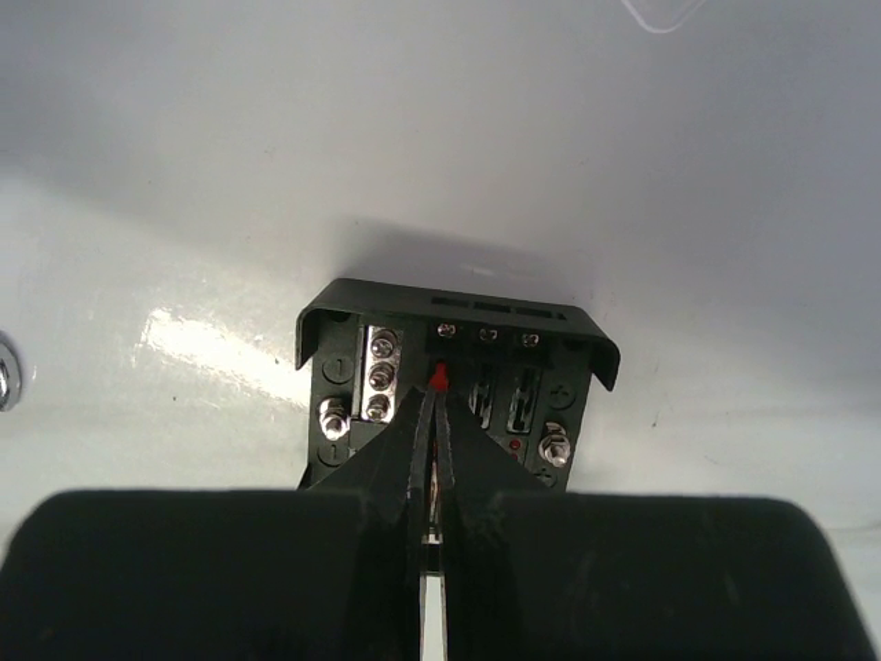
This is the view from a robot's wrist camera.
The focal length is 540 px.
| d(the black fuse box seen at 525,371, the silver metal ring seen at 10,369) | 0.172 m |
